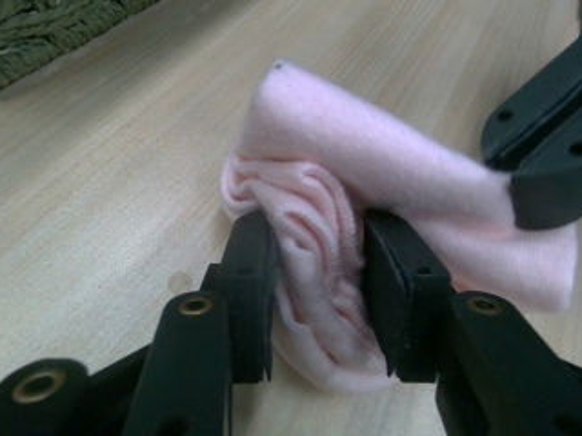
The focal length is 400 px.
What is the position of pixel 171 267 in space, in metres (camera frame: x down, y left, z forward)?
(0.013, 0.032, 0.105)

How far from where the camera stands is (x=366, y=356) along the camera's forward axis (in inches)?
3.39

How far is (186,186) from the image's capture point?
118 millimetres

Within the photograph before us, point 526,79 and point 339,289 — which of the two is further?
point 526,79

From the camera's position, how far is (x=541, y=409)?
0.045 meters

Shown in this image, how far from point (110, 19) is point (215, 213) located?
8.0 cm

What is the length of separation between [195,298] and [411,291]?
0.035 metres

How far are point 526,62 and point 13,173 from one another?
0.827 ft

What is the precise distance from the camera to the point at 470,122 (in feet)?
0.591

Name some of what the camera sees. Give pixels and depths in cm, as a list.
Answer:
- pink cloth (350, 137): 7.4 cm

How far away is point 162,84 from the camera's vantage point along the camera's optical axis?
134mm

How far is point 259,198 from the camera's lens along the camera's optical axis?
3.35 inches

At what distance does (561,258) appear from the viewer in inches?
3.46

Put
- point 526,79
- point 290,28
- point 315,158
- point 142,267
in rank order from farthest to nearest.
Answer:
point 526,79 → point 290,28 → point 142,267 → point 315,158

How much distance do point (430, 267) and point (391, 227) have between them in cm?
1.4

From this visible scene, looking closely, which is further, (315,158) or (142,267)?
(142,267)

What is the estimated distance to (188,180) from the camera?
0.392ft

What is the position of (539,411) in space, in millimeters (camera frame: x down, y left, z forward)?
(22, -28, 45)
